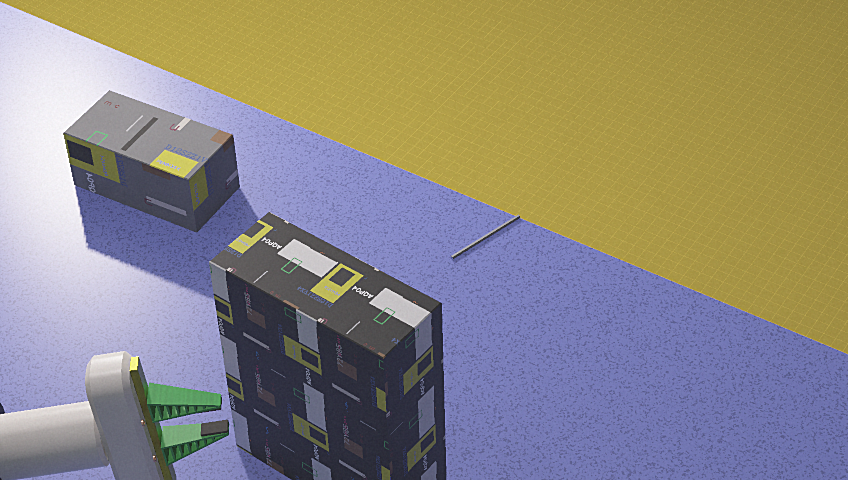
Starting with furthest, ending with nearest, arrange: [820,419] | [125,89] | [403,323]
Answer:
1. [125,89]
2. [820,419]
3. [403,323]

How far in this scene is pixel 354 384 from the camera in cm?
126.1

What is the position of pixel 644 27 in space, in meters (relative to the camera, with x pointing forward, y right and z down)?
(3.188, 0.392, -0.378)

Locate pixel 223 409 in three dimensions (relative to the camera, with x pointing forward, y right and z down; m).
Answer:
(1.462, -0.163, 0.138)

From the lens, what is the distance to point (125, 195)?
1.634 metres

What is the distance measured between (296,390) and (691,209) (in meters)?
1.615

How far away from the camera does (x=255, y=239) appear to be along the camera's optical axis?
4.284 ft

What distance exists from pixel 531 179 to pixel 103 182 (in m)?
1.347

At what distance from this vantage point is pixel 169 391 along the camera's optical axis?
4.139ft

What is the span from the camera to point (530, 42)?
3165mm

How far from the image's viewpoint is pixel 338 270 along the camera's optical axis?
4.200 ft

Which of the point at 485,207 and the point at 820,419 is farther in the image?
the point at 485,207

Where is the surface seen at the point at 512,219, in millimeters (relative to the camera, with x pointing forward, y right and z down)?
(1613, 80, -18)

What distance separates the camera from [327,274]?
4.191 feet

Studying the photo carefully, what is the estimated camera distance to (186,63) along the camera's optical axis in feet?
10.322

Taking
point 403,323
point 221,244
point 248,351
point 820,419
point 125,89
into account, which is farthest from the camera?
point 125,89

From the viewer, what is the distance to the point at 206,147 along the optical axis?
160.1 centimetres

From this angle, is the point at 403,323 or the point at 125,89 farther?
the point at 125,89

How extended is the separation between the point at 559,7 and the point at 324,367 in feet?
6.738

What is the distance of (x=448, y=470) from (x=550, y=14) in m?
1.918

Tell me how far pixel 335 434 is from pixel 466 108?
176.1 centimetres

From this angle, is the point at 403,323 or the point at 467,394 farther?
the point at 467,394

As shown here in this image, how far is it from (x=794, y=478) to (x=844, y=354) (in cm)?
14.3
